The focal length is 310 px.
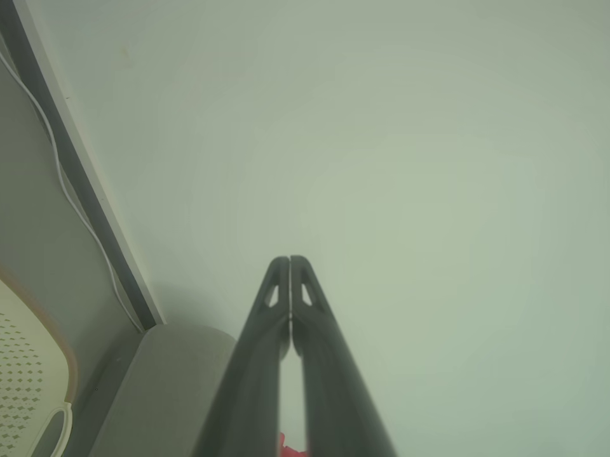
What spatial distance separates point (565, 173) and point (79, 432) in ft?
3.581

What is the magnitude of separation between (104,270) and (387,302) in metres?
0.739

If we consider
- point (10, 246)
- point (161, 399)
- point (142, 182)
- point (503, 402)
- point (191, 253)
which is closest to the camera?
point (10, 246)

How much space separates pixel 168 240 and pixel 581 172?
91.7 cm

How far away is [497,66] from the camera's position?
0.536 m

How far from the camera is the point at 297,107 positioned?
23.09 inches

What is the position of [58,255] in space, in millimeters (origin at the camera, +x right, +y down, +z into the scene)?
(-511, 55, 615)

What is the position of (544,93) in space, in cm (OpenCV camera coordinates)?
(42.9, -24.2, 55.3)

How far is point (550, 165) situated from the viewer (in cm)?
61.8

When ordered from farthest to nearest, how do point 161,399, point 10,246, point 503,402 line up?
point 503,402 → point 161,399 → point 10,246

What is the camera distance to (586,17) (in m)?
0.490

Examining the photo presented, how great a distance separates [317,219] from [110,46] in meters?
0.513

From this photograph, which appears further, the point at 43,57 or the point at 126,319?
the point at 126,319

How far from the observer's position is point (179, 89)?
22.61 inches

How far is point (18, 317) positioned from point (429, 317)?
87.3cm

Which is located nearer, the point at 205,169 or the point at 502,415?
the point at 205,169

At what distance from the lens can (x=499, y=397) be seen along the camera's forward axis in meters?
1.017

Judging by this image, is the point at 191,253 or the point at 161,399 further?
the point at 191,253

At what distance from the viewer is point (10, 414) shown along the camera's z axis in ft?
1.300

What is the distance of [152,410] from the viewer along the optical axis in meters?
0.558

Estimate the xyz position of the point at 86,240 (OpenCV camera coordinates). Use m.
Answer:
(-0.512, 0.027, 0.701)

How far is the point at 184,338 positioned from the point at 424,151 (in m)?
0.667

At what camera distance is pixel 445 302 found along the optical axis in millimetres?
816
